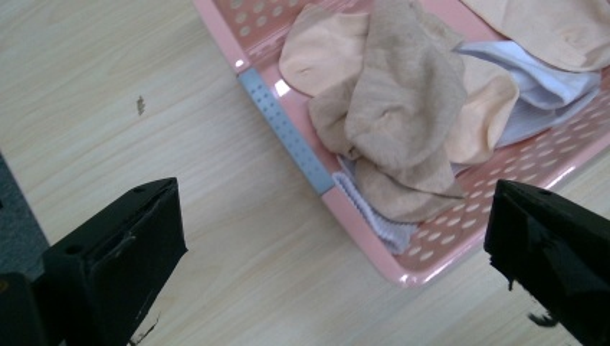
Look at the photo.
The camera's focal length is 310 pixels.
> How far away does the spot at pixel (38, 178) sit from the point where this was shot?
~24.3 cm.
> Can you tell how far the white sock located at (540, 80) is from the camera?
~21.6 cm.
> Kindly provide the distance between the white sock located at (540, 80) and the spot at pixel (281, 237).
~21.6 cm.
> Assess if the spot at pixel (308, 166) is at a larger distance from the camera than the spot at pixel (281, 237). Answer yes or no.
No.
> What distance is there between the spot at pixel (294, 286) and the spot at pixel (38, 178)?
~21.7 cm.
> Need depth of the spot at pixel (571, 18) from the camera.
~26.0 cm.
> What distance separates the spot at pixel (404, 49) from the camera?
~23.6 cm.
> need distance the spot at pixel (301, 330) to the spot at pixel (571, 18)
~33.6 cm.
